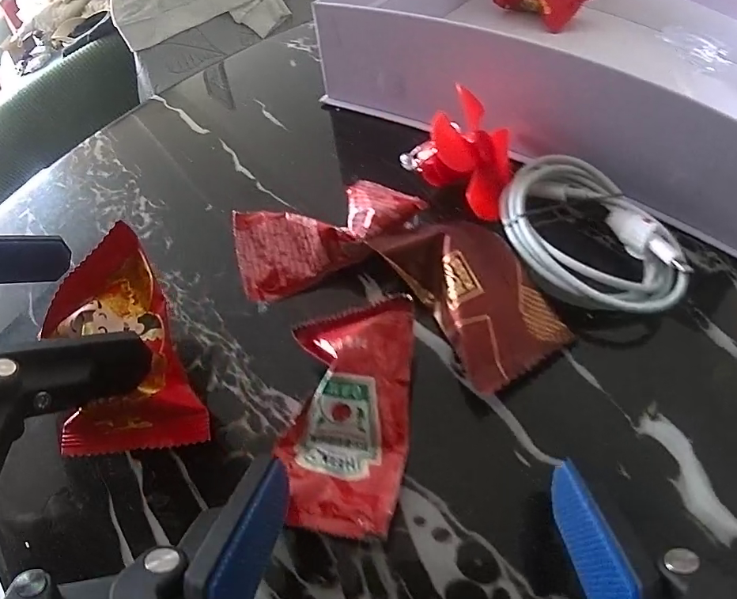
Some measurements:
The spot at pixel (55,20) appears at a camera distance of 53.5 inches.
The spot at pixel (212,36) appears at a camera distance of 30.1 inches.
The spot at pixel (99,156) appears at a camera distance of 9.9 inches.
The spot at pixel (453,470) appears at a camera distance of 5.2 inches.
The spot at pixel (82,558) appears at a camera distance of 4.9 inches.
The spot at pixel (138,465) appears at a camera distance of 5.6 inches.
